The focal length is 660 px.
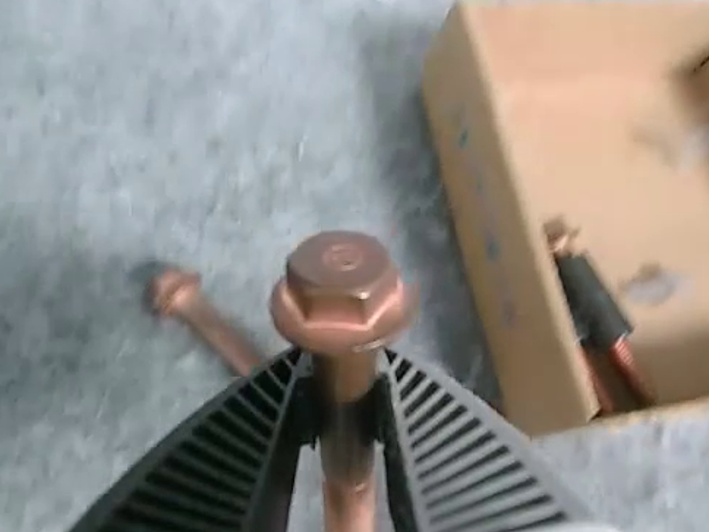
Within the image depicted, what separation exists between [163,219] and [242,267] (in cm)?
3.5

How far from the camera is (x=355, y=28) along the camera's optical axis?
0.305 meters

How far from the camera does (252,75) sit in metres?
0.284

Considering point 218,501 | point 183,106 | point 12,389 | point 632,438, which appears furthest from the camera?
point 183,106

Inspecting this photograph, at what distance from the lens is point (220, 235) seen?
251mm

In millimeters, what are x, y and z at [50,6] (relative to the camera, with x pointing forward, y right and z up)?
(280, -127, 109)

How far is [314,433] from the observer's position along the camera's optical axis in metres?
0.123

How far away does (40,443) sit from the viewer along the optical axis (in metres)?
0.210

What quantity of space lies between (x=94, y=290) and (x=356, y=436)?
5.89 inches

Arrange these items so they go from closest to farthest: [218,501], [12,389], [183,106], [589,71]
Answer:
[218,501], [12,389], [183,106], [589,71]

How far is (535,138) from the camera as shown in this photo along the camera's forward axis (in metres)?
0.293

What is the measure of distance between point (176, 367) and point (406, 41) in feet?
0.595

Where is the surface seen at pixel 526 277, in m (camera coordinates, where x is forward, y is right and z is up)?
(0.212, 0.056, -0.004)

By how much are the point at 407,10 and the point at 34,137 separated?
0.574ft

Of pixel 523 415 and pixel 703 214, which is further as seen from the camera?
pixel 703 214

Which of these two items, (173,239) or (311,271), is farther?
(173,239)

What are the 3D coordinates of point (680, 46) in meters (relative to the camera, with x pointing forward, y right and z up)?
(0.298, 0.148, 0.100)

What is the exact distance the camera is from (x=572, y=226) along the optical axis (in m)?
0.278

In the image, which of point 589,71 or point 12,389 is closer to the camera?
point 12,389

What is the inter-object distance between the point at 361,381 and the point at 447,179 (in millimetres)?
172

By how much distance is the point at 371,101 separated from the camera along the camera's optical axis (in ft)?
0.949

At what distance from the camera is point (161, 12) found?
289 millimetres

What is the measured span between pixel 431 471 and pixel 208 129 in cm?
20.8
